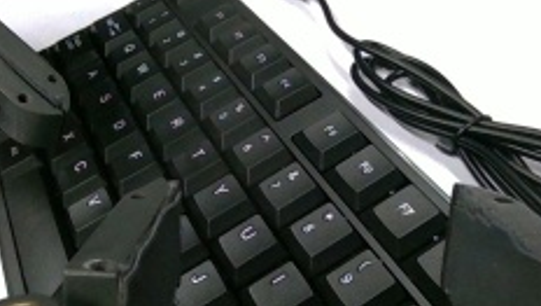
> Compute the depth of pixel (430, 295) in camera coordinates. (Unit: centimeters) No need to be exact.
13 centimeters.
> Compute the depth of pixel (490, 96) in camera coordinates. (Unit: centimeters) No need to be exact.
19 centimeters.
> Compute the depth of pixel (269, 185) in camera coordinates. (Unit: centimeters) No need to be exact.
16 centimeters.
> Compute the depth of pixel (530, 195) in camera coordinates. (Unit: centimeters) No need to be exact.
15 centimeters.
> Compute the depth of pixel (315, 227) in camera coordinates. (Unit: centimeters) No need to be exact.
14 centimeters.
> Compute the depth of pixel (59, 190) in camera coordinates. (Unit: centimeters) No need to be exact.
18 centimeters.
